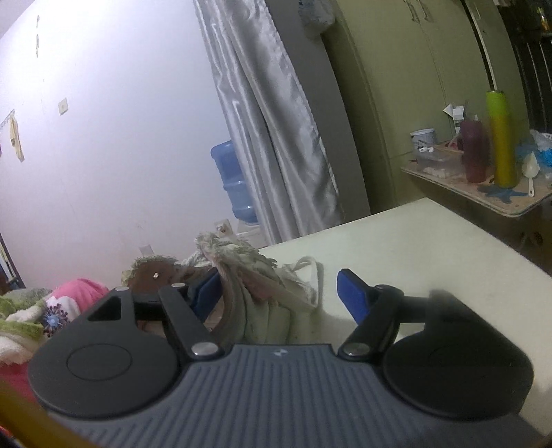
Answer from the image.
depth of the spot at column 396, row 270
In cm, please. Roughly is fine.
The spot at column 396, row 270 sits about 25 cm away.
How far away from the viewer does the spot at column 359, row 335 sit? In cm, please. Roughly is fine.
That's 6 cm.
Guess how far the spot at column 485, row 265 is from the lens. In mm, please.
About 192 mm from the camera.
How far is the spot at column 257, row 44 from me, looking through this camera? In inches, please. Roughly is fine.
About 24 in.
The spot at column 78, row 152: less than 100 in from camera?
yes
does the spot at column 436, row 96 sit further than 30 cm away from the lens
yes
